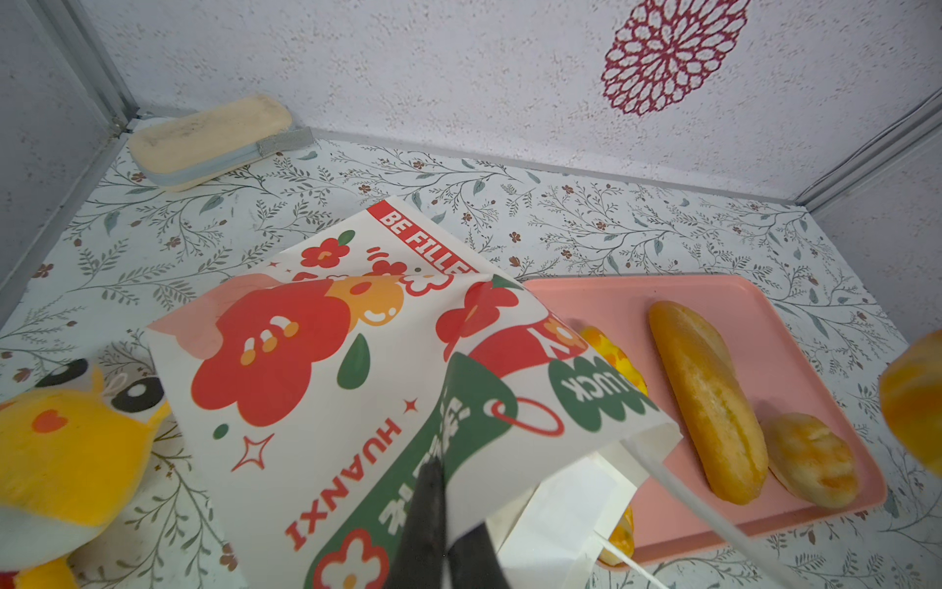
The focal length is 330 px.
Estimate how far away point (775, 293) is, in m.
0.494
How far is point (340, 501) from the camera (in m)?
0.101
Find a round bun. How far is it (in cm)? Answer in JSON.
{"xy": [809, 457], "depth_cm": 32.1}
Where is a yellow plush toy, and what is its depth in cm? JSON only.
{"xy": [76, 436], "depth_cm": 20.2}
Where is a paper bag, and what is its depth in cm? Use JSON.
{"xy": [312, 397], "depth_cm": 12.8}
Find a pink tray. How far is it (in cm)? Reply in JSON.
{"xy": [610, 303], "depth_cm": 42.2}
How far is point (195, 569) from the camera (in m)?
0.237
